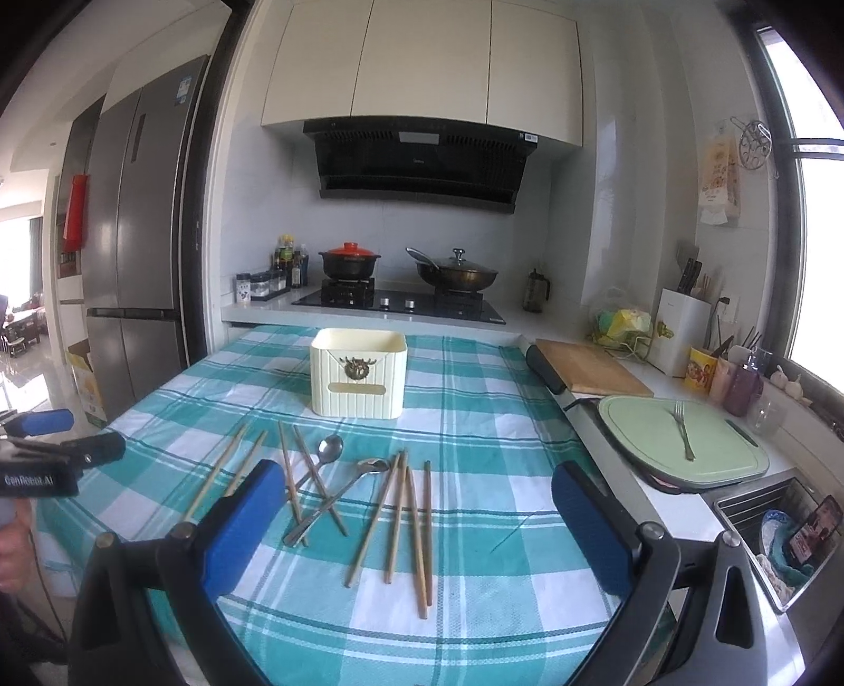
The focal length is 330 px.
<question>The stove @ (x=338, y=294) — depth?
[A] 213.7 cm
[B] 118.7 cm
[C] 66.0 cm
[D] 36.7 cm</question>
<answer>B</answer>
<question>Estimate the cream utensil holder box @ (x=358, y=368)'s real width, not how big it looks in the image.
[A] 28.4 cm
[B] 51.6 cm
[C] 15.6 cm
[D] 93.8 cm</question>
<answer>C</answer>
<question>What is the direct line distance between the cream utensil holder box @ (x=358, y=368) and the stove @ (x=338, y=294)?
[A] 25.6 cm
[B] 14.9 cm
[C] 43.9 cm
[D] 75.6 cm</question>
<answer>D</answer>
